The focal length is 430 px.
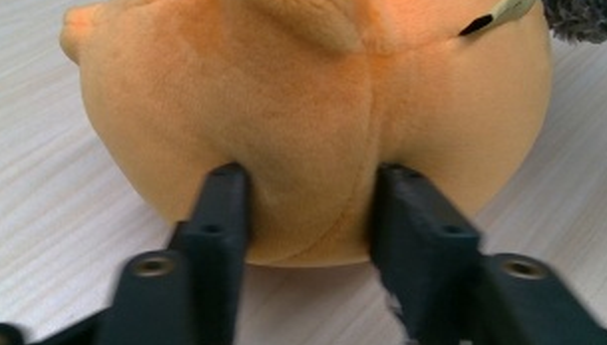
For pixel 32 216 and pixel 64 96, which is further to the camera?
pixel 64 96

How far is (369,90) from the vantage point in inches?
4.11

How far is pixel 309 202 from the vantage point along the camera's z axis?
96 millimetres

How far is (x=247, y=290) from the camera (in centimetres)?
15.6

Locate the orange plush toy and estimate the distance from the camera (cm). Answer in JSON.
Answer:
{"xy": [301, 96], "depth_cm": 8.8}

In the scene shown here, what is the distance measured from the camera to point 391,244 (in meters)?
0.090

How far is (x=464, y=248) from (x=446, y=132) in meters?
0.031

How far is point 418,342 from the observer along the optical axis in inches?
3.16

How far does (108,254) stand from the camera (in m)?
0.162

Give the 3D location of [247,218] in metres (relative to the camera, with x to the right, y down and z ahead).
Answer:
(-0.012, 0.010, 0.093)

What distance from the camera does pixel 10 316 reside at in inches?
5.70

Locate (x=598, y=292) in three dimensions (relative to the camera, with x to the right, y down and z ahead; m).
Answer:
(0.108, 0.044, 0.163)

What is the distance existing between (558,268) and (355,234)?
11.0 cm

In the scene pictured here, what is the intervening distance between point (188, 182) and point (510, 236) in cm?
13.4

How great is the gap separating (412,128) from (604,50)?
229mm

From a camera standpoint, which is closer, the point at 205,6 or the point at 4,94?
the point at 205,6

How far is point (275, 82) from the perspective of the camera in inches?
3.42

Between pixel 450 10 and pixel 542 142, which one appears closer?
pixel 450 10
